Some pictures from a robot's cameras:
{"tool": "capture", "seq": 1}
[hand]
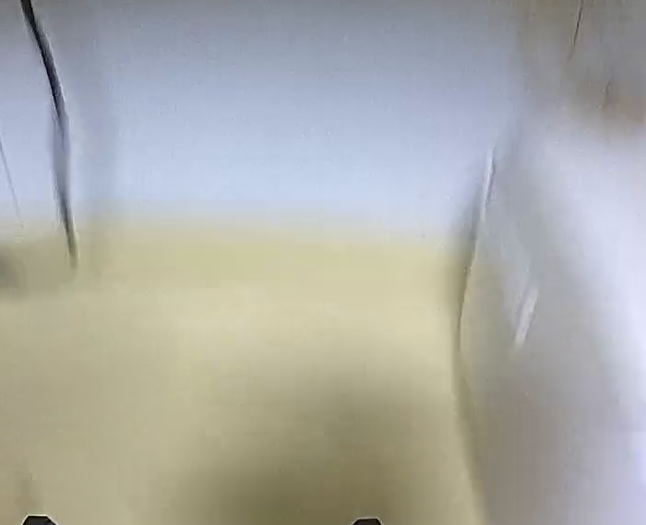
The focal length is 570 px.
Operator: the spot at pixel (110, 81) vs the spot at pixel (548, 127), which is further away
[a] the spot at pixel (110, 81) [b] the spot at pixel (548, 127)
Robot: a
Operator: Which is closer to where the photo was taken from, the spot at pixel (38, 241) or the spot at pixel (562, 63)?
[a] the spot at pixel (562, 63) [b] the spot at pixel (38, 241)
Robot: a
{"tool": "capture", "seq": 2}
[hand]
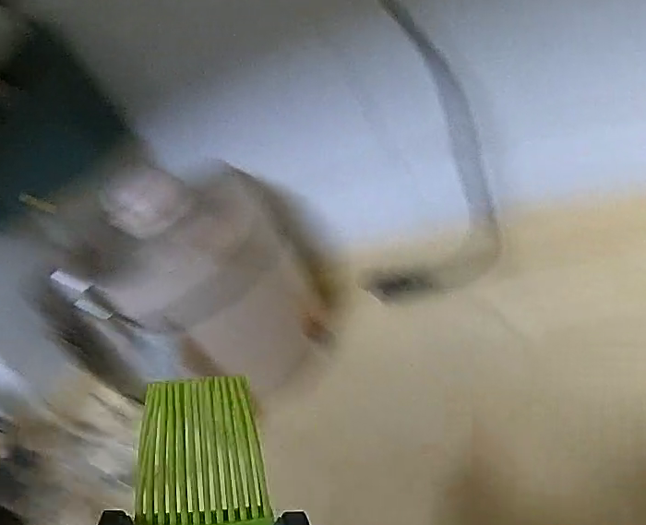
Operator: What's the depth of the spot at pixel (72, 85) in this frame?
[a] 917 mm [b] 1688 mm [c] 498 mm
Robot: c
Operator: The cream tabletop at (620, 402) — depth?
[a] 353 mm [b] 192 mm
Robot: a
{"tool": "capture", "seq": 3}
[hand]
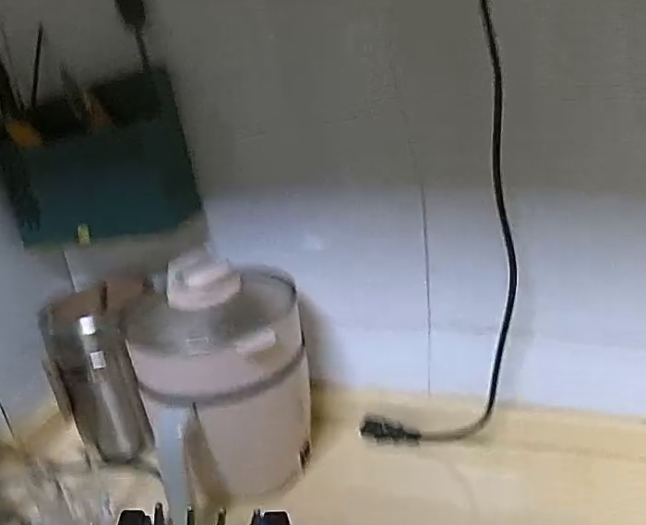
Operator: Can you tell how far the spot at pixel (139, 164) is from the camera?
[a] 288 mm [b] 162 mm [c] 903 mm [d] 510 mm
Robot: d
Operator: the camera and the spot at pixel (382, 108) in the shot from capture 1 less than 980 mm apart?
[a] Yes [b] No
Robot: a
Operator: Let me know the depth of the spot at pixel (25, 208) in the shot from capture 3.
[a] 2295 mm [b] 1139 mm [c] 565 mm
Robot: c
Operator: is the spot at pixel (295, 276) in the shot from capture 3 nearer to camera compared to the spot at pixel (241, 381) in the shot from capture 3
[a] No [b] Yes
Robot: a
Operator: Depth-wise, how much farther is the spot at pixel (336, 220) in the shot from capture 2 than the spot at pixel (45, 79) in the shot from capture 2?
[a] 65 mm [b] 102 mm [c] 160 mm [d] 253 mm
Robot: b
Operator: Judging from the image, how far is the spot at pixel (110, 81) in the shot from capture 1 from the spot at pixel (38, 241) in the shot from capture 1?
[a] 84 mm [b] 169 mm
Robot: b
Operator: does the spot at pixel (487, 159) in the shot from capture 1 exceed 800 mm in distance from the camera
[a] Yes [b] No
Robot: b
